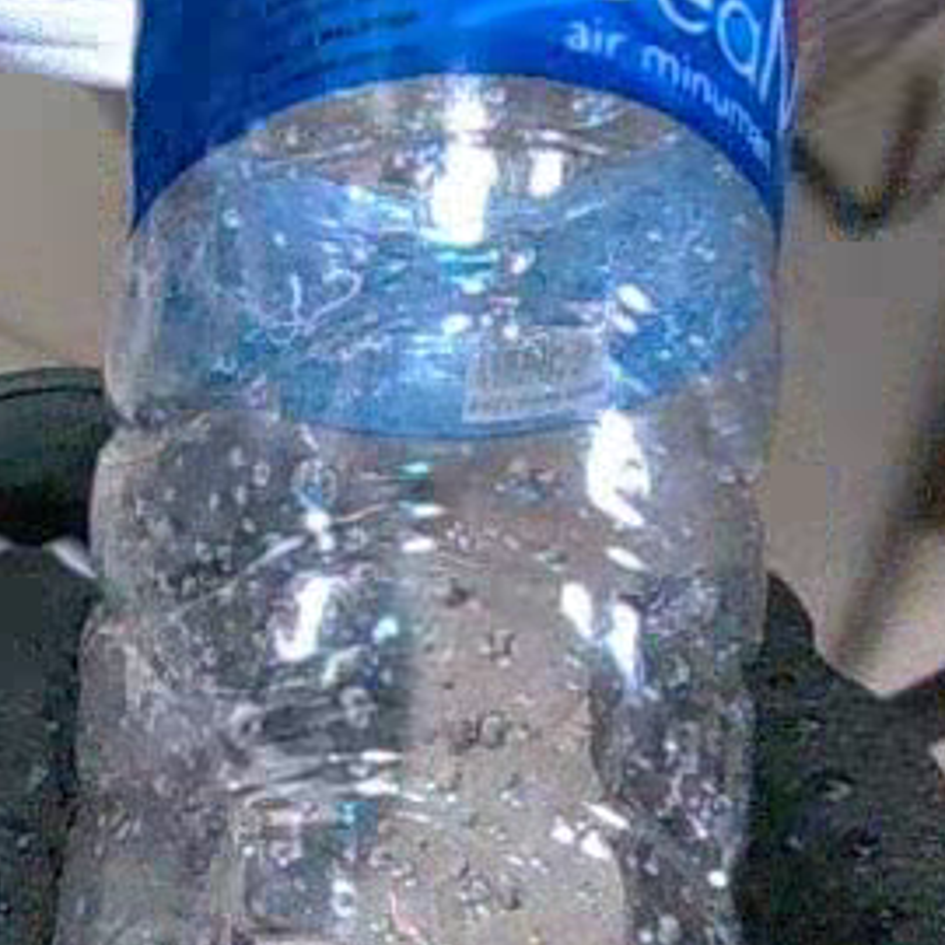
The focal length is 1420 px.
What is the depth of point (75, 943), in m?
0.070
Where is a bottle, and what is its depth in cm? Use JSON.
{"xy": [421, 558], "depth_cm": 7.4}
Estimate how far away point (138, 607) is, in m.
0.079
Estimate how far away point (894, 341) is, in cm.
85.2
